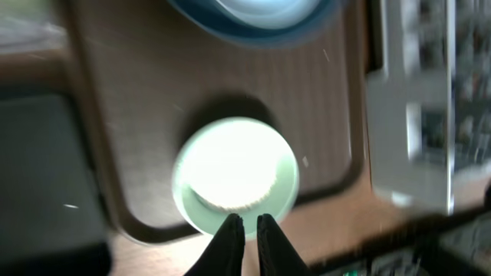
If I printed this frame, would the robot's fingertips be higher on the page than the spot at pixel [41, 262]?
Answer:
Yes.
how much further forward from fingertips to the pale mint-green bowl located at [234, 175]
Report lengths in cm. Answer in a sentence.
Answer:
The fingertips would draw even with the pale mint-green bowl located at [234, 175] after a forward move of 16.2 cm.
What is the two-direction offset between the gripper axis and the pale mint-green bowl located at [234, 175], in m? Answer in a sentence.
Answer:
To center the pale mint-green bowl located at [234, 175] on the tool axis, the gripper moves 0.014 m to the left and 0.088 m down.
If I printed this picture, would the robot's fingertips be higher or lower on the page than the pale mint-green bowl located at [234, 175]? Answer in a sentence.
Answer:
In the picture, the robot's fingertips appear lower than the pale mint-green bowl located at [234, 175].
